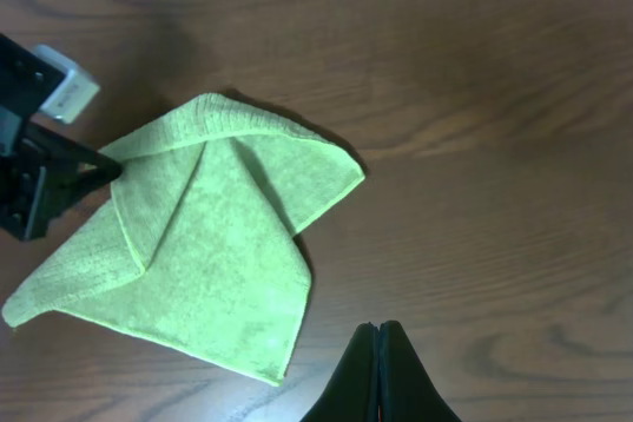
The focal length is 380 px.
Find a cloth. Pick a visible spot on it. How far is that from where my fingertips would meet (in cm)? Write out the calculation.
Where the fingertips would meet: at (373, 351), depth ≈ 9.5 cm
Cloth: at (179, 269), depth ≈ 36.8 cm
Ahead = object depth - fingertip depth = 36.8 - 9.5 = 27.3 cm
Right of the fingertips ≈ -18.7 cm
Down from the fingertips ≈ 2.2 cm
Distance = sqrt(ahead^2 + right^2 + down^2) = sqrt(27.3^2 + (-18.7)^2 + 2.2^2) = 33.2 cm
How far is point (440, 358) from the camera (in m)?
0.35
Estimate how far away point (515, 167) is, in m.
0.38
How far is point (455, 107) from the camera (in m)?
0.39
